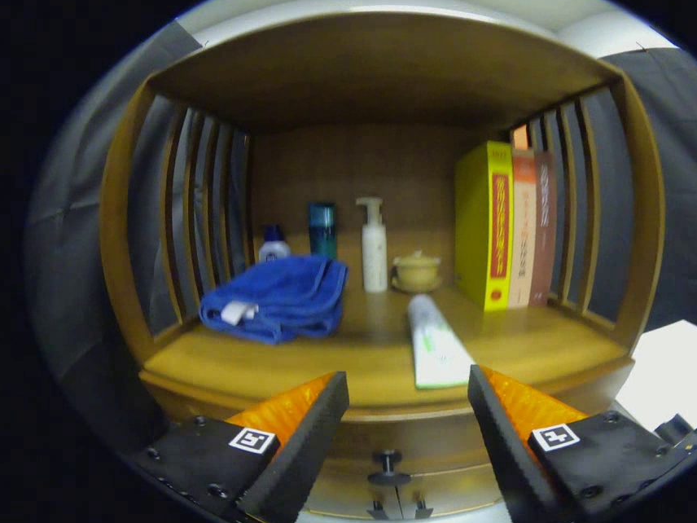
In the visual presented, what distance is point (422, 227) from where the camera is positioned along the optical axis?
1.770 ft

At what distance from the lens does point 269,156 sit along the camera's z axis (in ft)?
1.77

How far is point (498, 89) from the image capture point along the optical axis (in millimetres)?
261

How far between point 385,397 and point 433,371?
0.05 metres

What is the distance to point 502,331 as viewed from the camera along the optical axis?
294 millimetres

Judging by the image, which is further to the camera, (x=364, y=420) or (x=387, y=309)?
(x=387, y=309)

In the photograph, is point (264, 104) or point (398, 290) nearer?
point (264, 104)

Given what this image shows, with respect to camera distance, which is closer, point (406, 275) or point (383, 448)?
point (383, 448)

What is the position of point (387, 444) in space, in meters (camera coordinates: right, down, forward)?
(0.023, 0.181, 0.178)

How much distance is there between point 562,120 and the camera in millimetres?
250

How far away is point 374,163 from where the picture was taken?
520 millimetres

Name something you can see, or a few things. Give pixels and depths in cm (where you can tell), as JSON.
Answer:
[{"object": "folded blue towel", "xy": [278, 296], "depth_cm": 34.3}, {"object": "saucer", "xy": [417, 290]}, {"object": "white pump bottle", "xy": [374, 248], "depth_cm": 49.6}, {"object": "teal bottle", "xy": [322, 227], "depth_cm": 51.3}, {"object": "countertop", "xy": [532, 349], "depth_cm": 23.5}, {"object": "slatted side wall", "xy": [572, 204], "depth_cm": 28.6}]

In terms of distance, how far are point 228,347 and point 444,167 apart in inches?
21.11

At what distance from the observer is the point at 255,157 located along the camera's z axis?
544mm

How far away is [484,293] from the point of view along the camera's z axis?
1.235 ft

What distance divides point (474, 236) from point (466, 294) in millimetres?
131

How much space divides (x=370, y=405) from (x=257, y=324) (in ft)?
0.66

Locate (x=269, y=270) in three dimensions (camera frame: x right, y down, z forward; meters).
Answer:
(-0.120, 0.014, 0.394)
